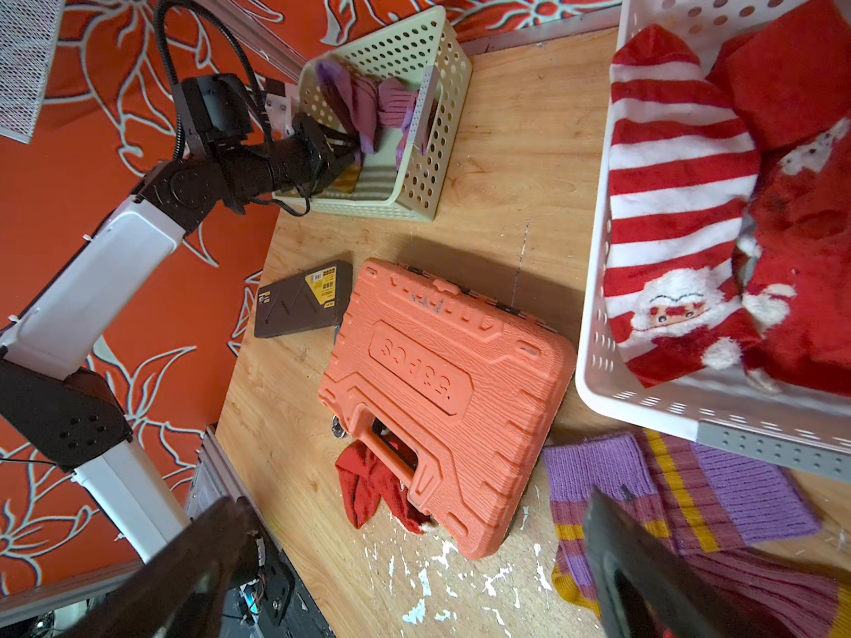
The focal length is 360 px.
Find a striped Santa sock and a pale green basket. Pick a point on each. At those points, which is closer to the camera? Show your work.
Striped Santa sock: at (685, 160), depth ≈ 22.3 cm
Pale green basket: at (415, 51), depth ≈ 46.2 cm
Depths: 22.3 < 46.2
Closer to the camera: striped Santa sock
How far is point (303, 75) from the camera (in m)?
0.570
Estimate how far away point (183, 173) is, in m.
0.377
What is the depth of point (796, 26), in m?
0.217
